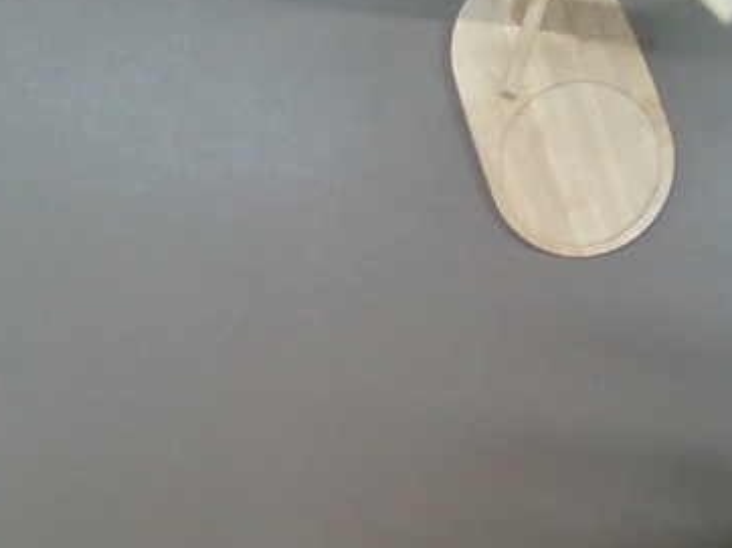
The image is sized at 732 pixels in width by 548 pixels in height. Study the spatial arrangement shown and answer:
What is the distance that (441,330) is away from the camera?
61.0cm

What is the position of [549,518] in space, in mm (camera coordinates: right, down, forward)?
(149, 199, 615)

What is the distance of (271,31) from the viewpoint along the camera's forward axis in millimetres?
601

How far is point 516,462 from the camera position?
613 mm

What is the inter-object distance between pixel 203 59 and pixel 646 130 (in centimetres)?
33.2

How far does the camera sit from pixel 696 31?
0.579 meters

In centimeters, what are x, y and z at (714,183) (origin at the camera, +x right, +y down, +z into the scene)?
(26.2, -6.8, 58.5)

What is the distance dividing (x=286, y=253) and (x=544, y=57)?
24.0cm

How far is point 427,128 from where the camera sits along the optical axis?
59.9cm

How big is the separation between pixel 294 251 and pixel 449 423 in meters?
0.182

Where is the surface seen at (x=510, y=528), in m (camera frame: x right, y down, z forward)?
(0.118, 0.208, 0.618)

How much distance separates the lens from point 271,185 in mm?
610

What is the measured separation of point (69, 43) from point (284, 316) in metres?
0.259

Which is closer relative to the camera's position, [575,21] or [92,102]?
[575,21]

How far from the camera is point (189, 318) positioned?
623 mm

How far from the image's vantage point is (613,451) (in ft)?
1.992

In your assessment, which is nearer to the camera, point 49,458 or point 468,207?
point 468,207

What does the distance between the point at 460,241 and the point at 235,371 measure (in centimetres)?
20.4

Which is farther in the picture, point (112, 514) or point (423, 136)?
point (112, 514)

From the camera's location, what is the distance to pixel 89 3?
0.610 meters

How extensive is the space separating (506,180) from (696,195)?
145 mm
